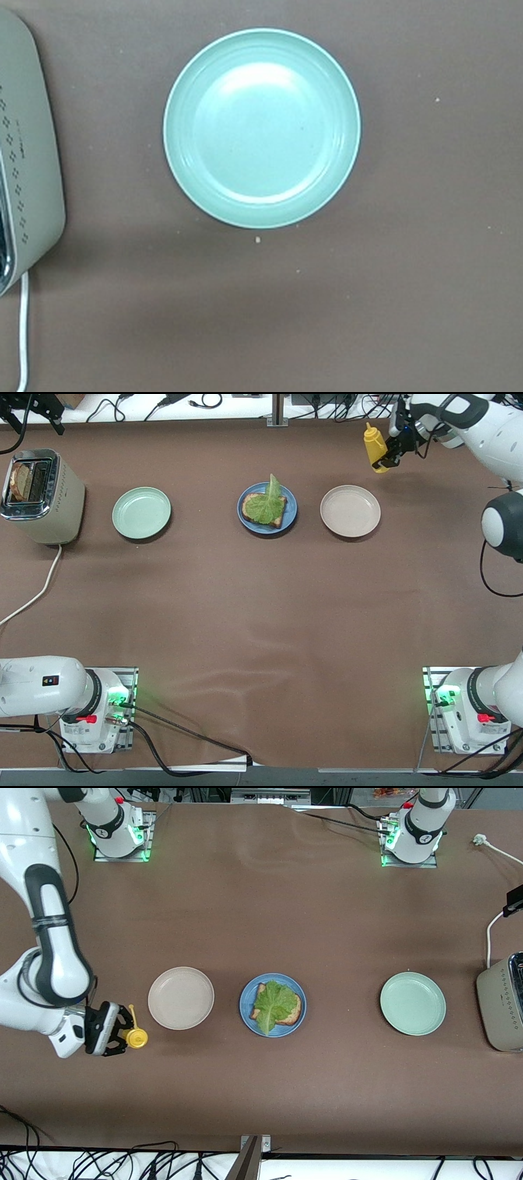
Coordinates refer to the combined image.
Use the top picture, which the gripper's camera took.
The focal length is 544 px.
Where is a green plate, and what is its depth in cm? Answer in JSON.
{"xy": [262, 128], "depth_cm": 56.2}
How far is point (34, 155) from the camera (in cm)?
47.4
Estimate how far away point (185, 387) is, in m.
0.633
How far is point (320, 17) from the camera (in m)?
0.546
